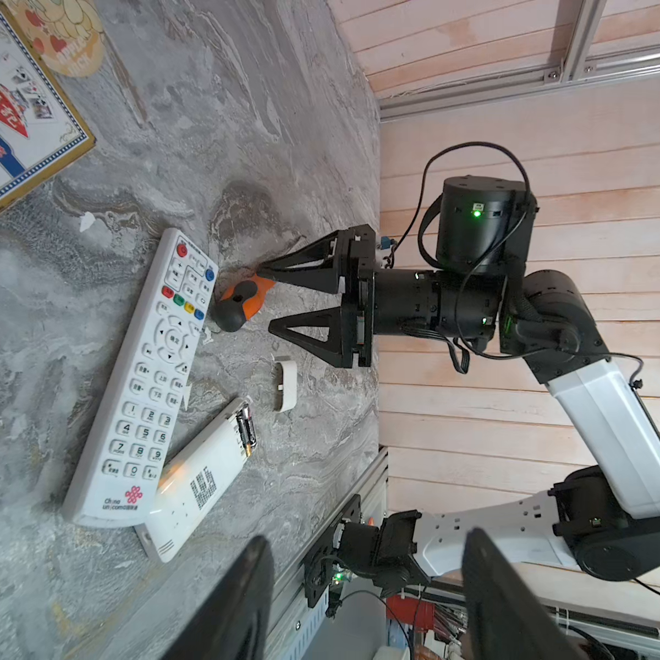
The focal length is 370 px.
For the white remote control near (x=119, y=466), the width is 4.5 cm.
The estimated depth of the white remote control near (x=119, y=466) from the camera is 21.8 cm.
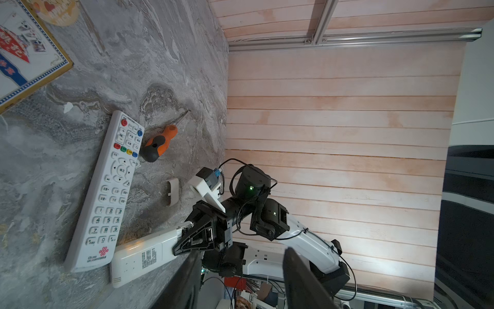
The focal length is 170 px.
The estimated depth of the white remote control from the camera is 19.7 cm.
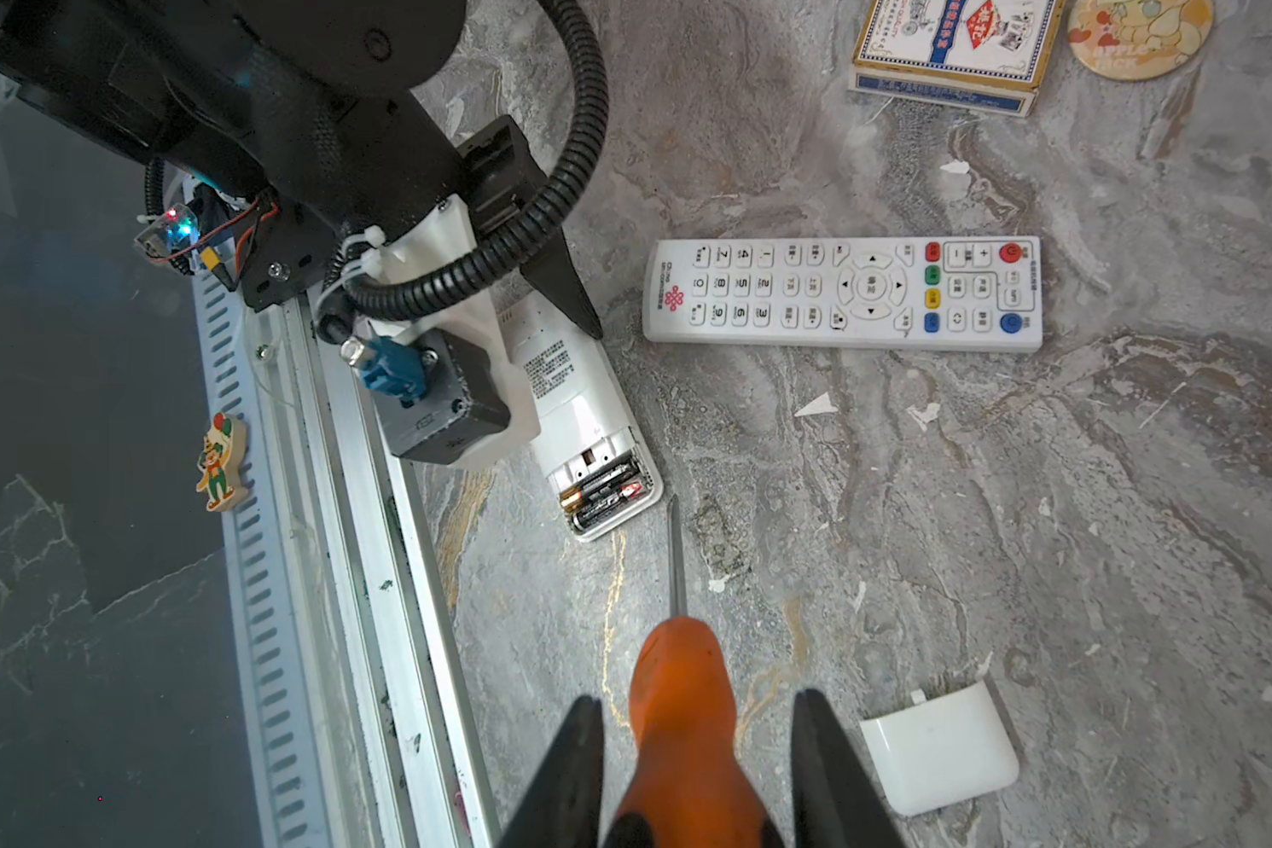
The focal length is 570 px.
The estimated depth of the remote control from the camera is 26.6 cm.
